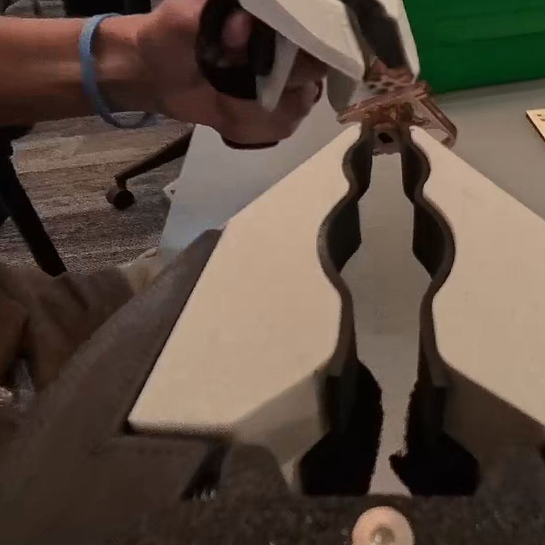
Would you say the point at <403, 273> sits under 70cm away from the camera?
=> Yes.
